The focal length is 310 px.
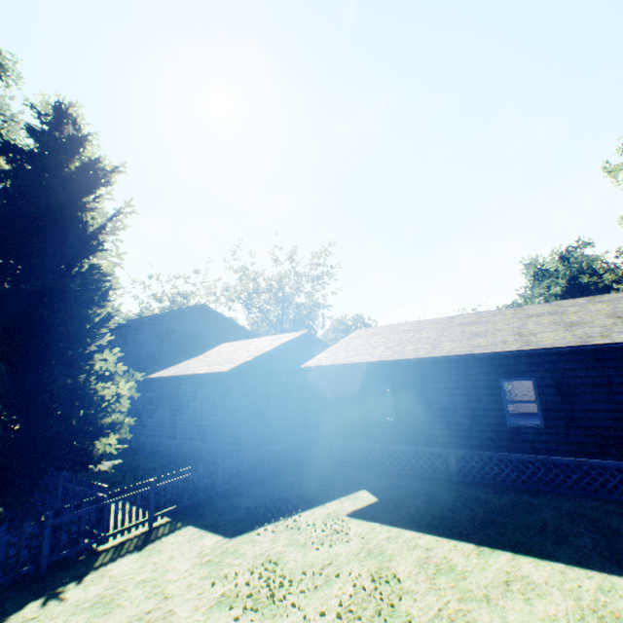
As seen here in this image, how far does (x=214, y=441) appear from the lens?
15125 mm

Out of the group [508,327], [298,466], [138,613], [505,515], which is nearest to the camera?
[138,613]

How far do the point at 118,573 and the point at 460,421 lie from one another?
1102cm

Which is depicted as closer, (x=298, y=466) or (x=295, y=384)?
(x=298, y=466)

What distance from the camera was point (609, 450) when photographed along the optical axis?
9258 millimetres

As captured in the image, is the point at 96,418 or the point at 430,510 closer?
the point at 430,510

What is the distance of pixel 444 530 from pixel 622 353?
7.49m

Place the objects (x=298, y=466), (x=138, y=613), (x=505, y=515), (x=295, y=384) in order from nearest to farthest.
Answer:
(x=138, y=613) < (x=505, y=515) < (x=298, y=466) < (x=295, y=384)

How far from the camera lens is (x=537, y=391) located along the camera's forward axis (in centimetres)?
1039

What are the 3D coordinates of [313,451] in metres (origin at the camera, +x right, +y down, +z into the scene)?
(0.13, 7.32, 16.31)

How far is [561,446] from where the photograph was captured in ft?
32.4

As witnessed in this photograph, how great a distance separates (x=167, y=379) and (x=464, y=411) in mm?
15359

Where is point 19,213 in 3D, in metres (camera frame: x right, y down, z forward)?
(-9.89, -3.32, 10.56)

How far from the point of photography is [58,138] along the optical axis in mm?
12281

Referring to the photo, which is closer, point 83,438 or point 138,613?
point 138,613

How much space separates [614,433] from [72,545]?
15099mm

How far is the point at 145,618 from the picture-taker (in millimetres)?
5590

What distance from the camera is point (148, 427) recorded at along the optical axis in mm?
18406

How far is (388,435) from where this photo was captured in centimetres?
1295

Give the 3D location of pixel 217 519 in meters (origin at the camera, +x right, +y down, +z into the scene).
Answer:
(-2.83, 6.27, 9.40)

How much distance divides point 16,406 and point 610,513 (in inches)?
669

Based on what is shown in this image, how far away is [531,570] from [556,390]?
588 cm

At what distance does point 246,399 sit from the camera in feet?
48.8
